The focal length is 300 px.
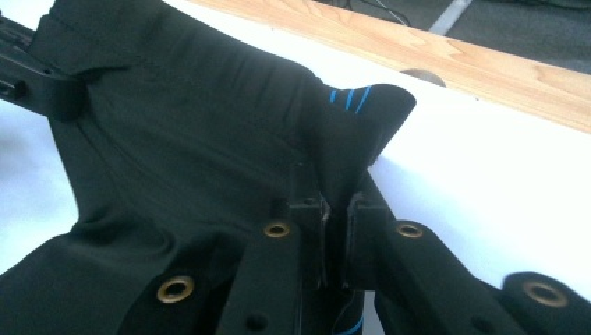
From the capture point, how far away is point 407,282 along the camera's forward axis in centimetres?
5.8

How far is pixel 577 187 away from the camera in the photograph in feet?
0.614

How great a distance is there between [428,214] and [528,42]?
1.450 metres

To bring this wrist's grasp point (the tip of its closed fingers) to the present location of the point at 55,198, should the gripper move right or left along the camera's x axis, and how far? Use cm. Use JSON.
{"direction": "left", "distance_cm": 17.6}

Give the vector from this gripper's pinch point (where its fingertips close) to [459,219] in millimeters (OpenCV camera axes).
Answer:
(89, 25, 67)

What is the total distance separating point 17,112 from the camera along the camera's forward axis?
264 millimetres

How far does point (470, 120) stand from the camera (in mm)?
223

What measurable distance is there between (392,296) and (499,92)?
10.78 inches

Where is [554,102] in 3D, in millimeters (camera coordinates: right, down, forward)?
(220, -55, 255)

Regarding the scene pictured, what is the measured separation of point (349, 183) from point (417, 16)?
5.071 ft

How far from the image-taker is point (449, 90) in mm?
242

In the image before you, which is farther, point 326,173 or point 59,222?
point 59,222

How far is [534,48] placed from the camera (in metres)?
1.194

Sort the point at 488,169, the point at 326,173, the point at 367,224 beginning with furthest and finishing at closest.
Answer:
the point at 488,169, the point at 326,173, the point at 367,224

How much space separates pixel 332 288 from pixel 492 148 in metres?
0.180

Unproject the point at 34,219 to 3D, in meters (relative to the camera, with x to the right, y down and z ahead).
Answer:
(-0.174, 0.035, 0.201)

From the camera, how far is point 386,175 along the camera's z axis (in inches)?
7.88

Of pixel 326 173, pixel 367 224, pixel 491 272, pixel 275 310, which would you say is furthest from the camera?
pixel 491 272

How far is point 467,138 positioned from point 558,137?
0.202 feet

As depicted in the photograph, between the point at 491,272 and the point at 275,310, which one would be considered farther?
the point at 491,272

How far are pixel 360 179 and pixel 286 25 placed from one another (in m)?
0.304

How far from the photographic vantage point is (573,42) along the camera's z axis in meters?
1.196

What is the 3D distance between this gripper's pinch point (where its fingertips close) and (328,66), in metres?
0.185

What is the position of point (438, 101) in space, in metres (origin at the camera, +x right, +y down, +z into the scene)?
(0.112, -0.051, 0.236)

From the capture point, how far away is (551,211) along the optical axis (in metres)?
0.179

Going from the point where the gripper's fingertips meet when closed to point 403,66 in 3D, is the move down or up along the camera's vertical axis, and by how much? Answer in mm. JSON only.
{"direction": "up", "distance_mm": 105}

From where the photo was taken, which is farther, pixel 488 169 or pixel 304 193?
pixel 488 169
